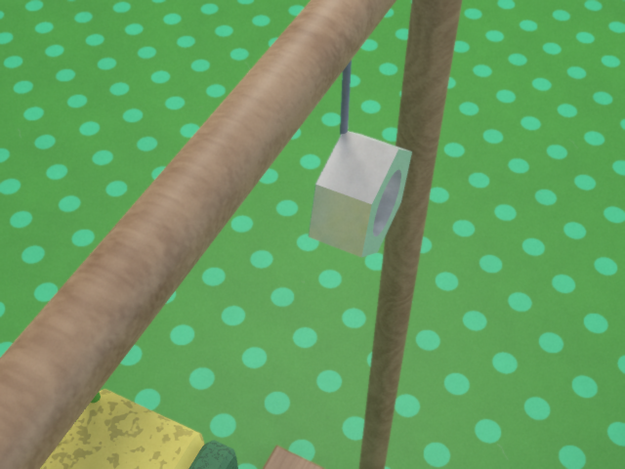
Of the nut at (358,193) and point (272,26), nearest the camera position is the nut at (358,193).
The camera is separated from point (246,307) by 73.4 centimeters.
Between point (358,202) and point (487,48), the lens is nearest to point (358,202).
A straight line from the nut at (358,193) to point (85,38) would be 80.1 centimeters long.
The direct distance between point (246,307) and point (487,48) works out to 42.8 centimeters.
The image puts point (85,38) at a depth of 96.3 centimeters.
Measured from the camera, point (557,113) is 89.1 centimeters away.
